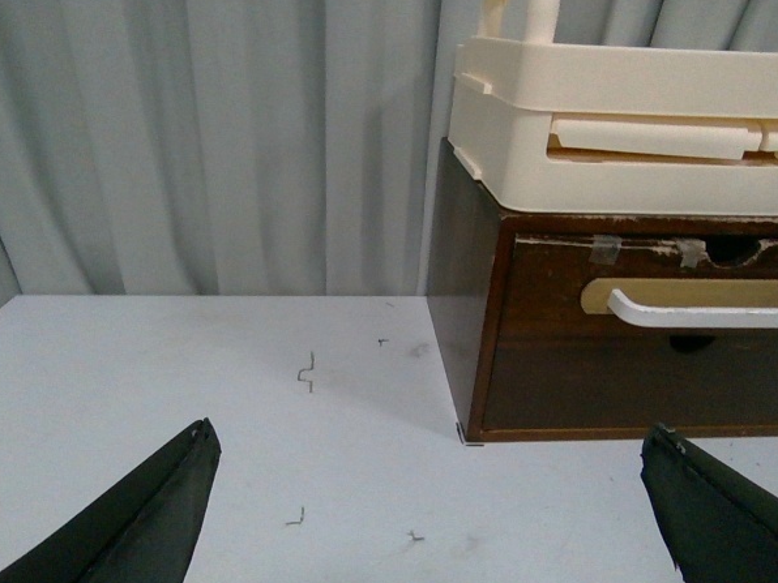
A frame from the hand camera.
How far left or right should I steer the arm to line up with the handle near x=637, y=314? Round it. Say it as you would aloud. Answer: right eighteen centimetres
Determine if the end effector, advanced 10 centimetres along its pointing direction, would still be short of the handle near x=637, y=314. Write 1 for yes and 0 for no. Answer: 1
